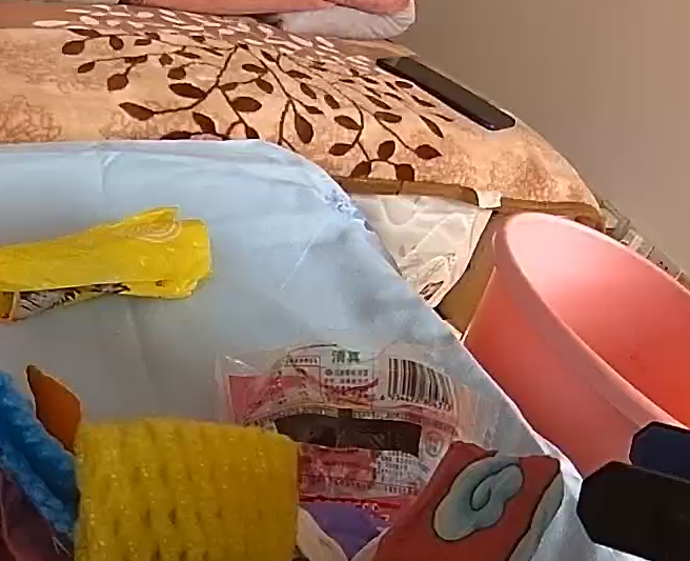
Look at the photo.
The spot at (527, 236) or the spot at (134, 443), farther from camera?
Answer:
The spot at (527, 236).
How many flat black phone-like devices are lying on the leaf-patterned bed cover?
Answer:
One device
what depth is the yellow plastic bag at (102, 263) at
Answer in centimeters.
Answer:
Approx. 22.3cm.
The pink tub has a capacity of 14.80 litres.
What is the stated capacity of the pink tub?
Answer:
14.80 litres
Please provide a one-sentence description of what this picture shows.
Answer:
The picture shows a light blue cloth-covered surface holding assorted colourful items and plastic packaging, with a pink tub beside it and a bed with a leaf-patterned cover behind it.
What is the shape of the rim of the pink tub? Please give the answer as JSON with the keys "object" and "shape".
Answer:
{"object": "rim of the pink tub", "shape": "round"}
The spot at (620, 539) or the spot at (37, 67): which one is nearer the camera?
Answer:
The spot at (620, 539).
